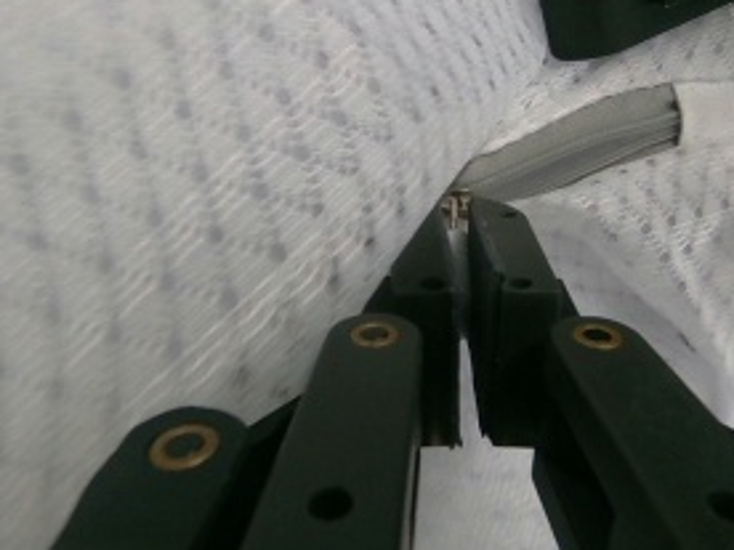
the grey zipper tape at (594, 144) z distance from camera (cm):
13.9
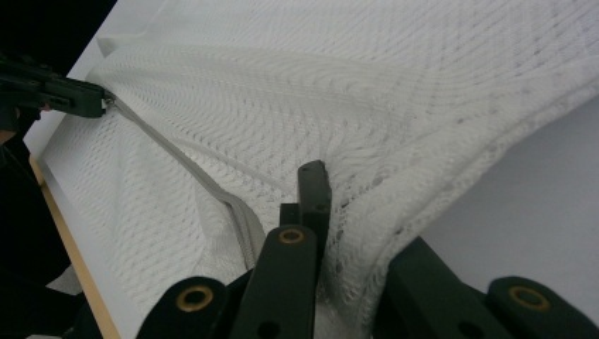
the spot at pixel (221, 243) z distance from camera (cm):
14.8
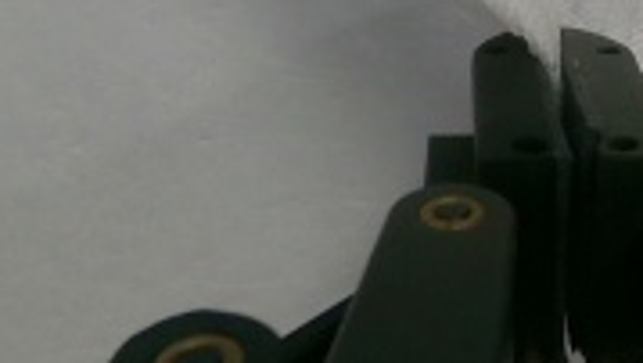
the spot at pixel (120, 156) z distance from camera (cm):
14.9
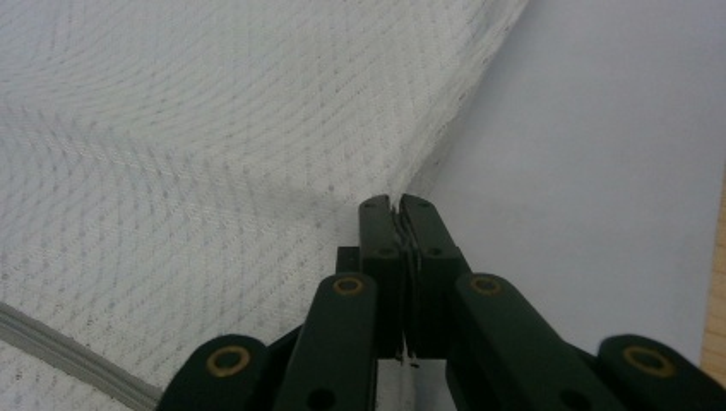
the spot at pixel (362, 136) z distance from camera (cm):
14.8
